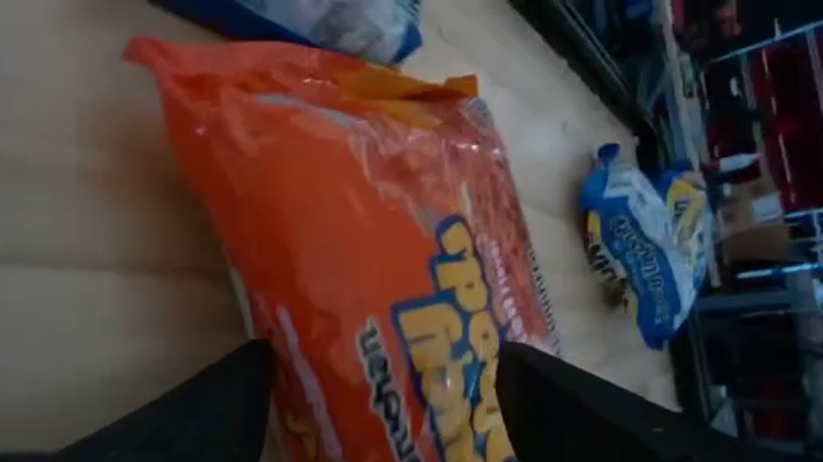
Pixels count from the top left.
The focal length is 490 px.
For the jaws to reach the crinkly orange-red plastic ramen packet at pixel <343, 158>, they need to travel 1.0 cm left, 4.4 cm up and 0.3 cm forward.
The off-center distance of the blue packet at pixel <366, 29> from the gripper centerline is 0.4 cm left.
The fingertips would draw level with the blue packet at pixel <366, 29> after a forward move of 5.3 cm.
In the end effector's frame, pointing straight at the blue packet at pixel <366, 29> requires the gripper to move up.
